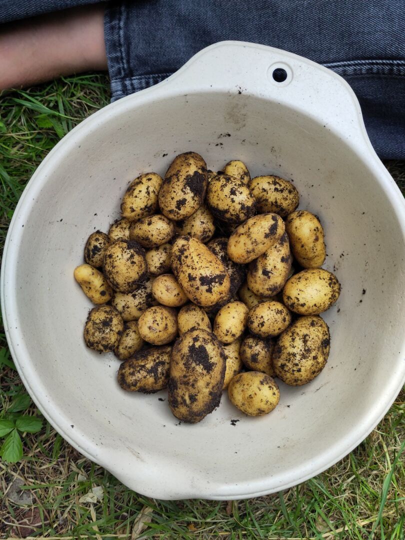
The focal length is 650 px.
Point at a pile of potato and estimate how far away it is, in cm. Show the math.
Pixel: (210, 288)
Edges: (130, 184), (292, 385)
Size in pixels = sqrt((292 - 130)^2 + (385 - 184)^2) = 258 px
Real size: about 21.3 cm
Depth = focal length * real size / size in pixels = 650 * 21.3 / 258 = 53.7 cm
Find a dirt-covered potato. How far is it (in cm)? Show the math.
Pixel: (196, 376)
Edges: (190, 422), (200, 328)
Size in pixels = sqrt((200 - 190)^2 + (422 - 328)^2) = 95 px
Real size: about 7.3 cm
Depth = focal length * real size / size in pixels = 650 * 7.3 / 95 = 49.9 cm
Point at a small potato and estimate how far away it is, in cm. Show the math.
Pixel: (302, 350)
Edges: (285, 382), (319, 317)
Size in pixels = sqrt((319 - 285)^2 + (382 - 317)^2) = 73 px
Real size: about 5.9 cm
Depth = focal length * real size / size in pixels = 650 * 5.9 / 73 = 52.5 cm
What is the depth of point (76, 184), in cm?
53.0
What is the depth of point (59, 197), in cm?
51.9
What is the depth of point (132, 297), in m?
0.552
